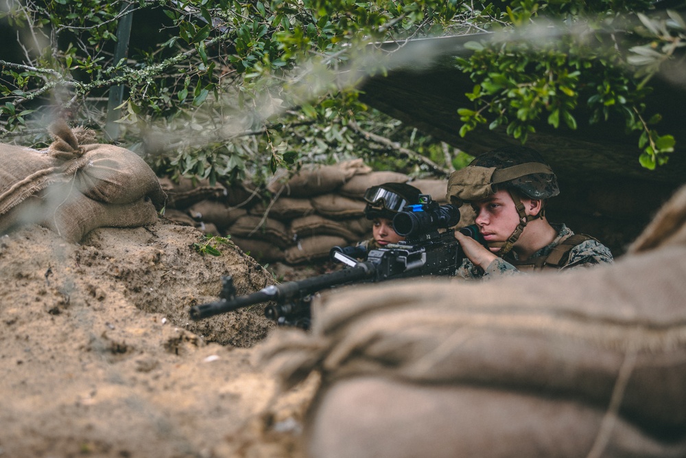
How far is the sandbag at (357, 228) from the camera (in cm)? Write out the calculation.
Edge pixels: (341, 222), (371, 222)
Actual size ≈ 33.7 cm
Apparent size = 371 − 341 = 30 px
Focal length ≈ 500 px
Distance from the camera = focal length × actual size / apparent size = 500 × 33.7 / 30 = 561.7 cm
